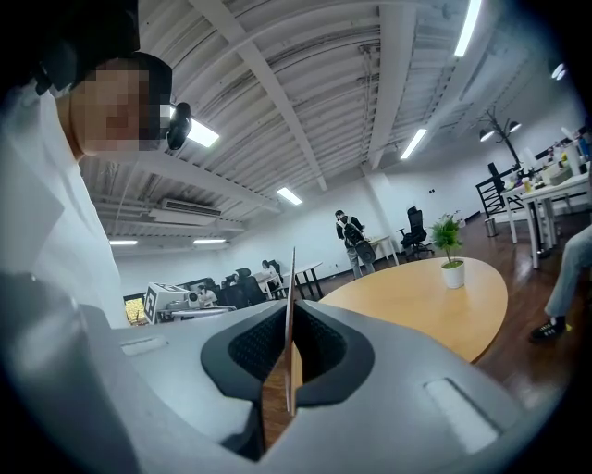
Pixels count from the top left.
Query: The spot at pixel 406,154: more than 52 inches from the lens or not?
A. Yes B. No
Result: A. Yes
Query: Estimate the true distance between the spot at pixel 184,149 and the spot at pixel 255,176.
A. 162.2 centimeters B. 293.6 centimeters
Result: A. 162.2 centimeters
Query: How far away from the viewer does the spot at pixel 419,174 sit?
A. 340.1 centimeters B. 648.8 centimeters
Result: A. 340.1 centimeters
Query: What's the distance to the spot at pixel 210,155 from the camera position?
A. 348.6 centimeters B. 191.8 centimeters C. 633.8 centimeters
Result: B. 191.8 centimeters
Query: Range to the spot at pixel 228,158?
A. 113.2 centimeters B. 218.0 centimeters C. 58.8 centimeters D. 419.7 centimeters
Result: B. 218.0 centimeters
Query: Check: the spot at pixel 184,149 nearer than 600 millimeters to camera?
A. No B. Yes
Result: A. No
